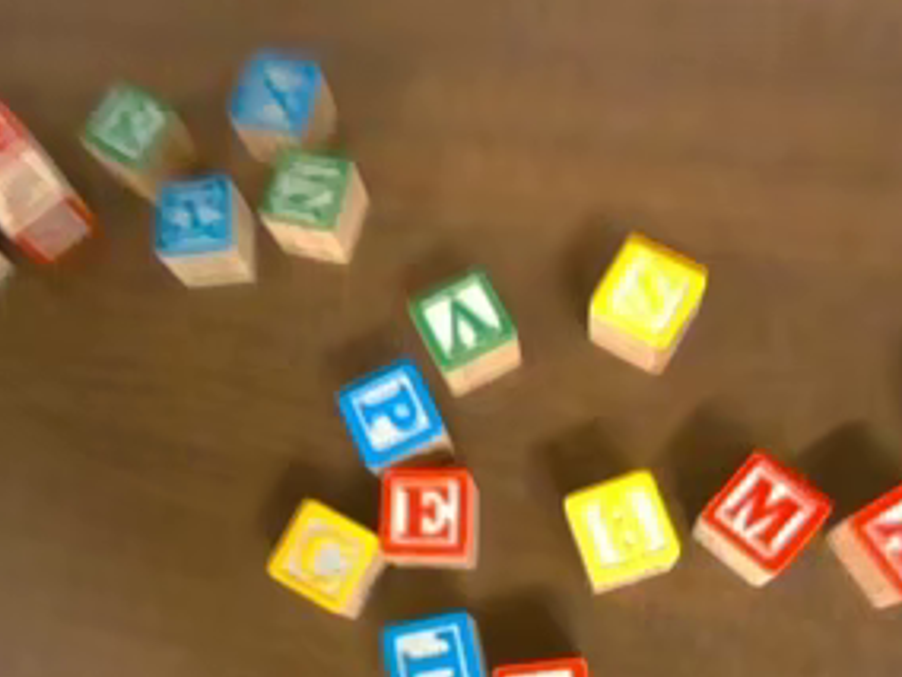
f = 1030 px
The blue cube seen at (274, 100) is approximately 40 mm in width.
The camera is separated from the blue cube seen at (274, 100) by 407 mm.
